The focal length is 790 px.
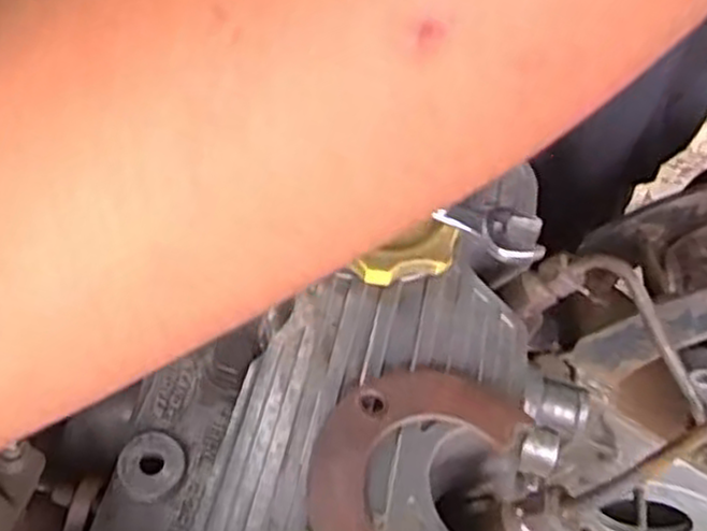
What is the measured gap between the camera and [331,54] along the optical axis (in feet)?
0.29

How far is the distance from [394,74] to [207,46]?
22 millimetres

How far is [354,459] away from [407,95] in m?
0.20

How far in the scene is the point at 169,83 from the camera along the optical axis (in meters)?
0.09

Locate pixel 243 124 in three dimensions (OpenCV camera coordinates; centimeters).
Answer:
(-1.4, -1.7, 9.4)

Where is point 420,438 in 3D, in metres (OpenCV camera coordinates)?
(0.022, 0.060, 0.287)

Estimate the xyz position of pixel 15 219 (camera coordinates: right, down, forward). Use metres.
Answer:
(-0.046, -0.006, 0.104)

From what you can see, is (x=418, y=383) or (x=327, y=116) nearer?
(x=327, y=116)

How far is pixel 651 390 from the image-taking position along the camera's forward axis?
52.8 cm

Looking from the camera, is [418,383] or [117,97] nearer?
[117,97]

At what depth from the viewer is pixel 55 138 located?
99 mm

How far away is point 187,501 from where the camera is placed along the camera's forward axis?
1.056 ft

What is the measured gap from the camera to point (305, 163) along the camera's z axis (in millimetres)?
98

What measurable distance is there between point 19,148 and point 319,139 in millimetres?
41

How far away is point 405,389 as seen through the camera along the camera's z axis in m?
0.30

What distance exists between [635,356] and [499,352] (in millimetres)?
190

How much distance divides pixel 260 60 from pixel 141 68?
1.6cm

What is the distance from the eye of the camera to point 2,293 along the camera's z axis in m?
0.11

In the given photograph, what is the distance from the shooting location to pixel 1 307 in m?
0.11
